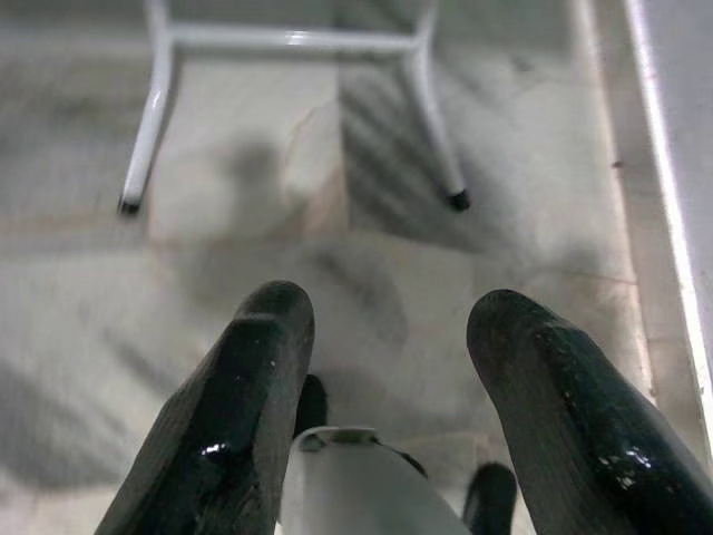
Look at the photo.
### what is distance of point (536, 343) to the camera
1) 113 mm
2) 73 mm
2) 73 mm

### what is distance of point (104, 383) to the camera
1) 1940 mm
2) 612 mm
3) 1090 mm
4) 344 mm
2) 612 mm

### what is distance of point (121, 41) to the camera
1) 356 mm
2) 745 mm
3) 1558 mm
2) 745 mm

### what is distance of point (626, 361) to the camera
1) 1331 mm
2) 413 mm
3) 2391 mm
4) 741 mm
4) 741 mm

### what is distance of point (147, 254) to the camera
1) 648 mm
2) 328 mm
1) 648 mm

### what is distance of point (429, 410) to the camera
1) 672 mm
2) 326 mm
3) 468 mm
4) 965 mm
1) 672 mm

